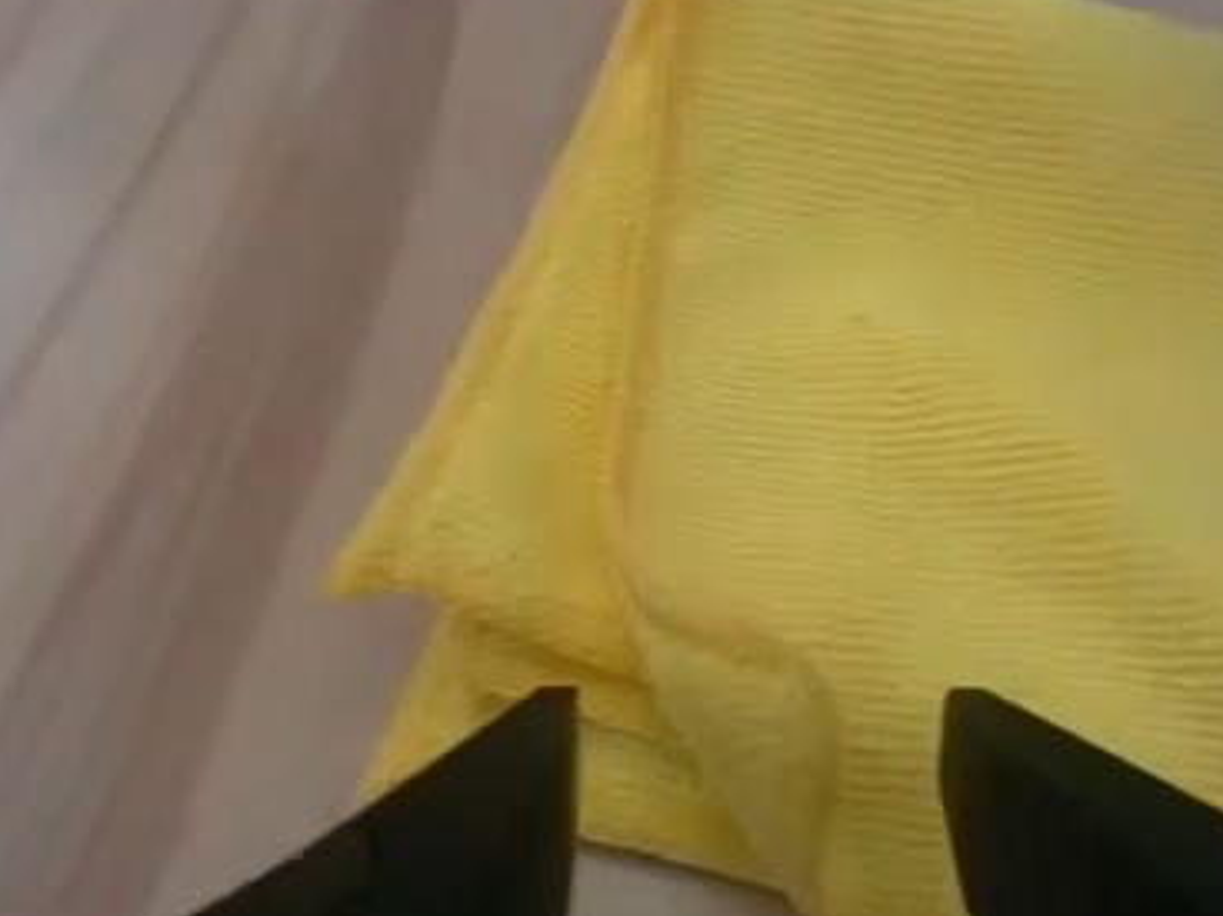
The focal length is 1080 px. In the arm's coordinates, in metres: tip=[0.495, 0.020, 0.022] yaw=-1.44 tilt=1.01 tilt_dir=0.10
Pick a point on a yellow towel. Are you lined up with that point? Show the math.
Yellow towel: pixel (1124, 371)
Where the gripper would land, going straight down: (769, 816)
Offset right in the image ≈ 0.050 m
Offset up in the image ≈ 0.061 m
Image right, in the arm's axes = (cos(yaw), sin(yaw)) = (cos(-1.44), sin(-1.44)) = (0.130, -0.991)
Image up, in the arm's axes = (-sin(yaw), cos(yaw)) = (0.991, 0.130)
Move = offset right × image right + offset up × image up = 0.050 × (0.130, -0.991) + 0.061 × (0.991, 0.130) = (0.067, -0.042) m
Target = tip + move = (0.495, 0.020) + (0.067, -0.042) = (0.562, -0.022) m
Distance to move = √(0.067² + (-0.042)²) = 0.079 m
Lined up (within 0.02 m)? 0.079 ≥ 0.02, so no
